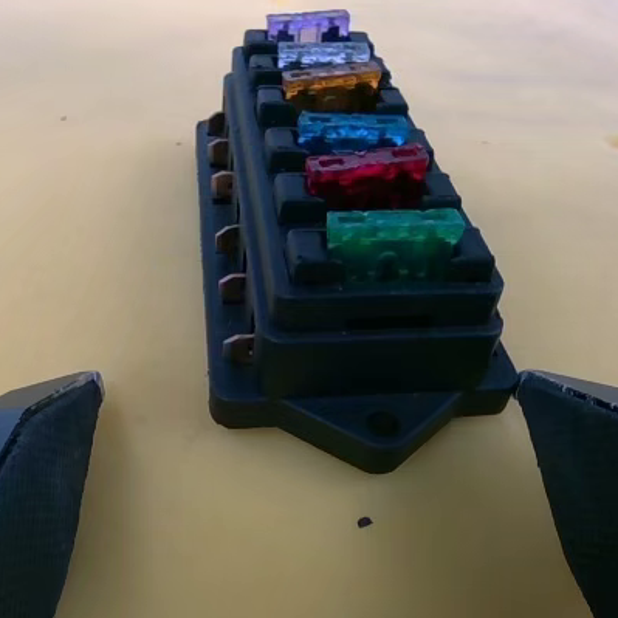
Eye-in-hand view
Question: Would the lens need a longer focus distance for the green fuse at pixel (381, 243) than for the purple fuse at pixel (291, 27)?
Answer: No

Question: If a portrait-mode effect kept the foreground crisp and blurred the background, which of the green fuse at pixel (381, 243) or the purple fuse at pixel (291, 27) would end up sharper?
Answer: The green fuse

